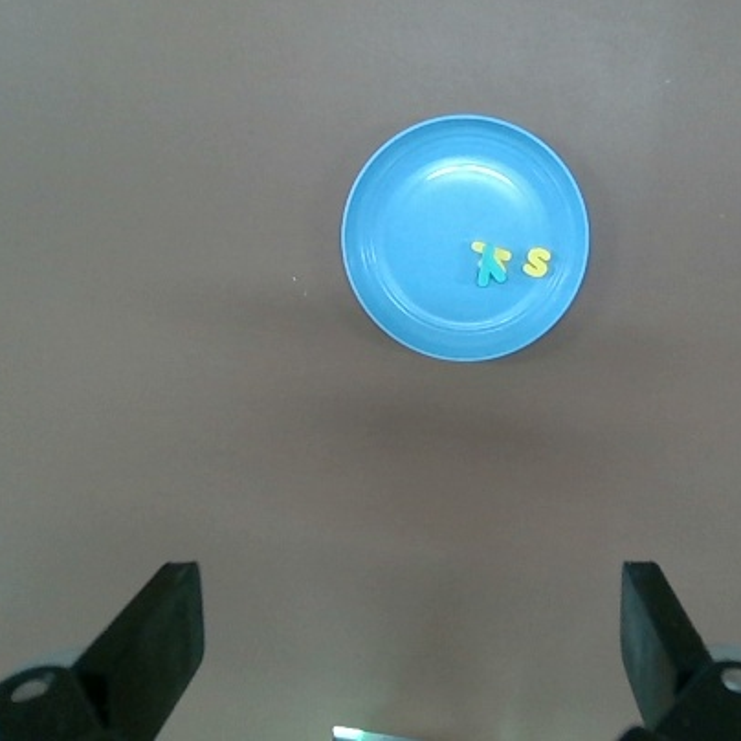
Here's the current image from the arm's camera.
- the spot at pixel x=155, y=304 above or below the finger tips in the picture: above
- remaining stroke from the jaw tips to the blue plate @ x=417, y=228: 432 mm
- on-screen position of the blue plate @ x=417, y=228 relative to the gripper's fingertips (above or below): above
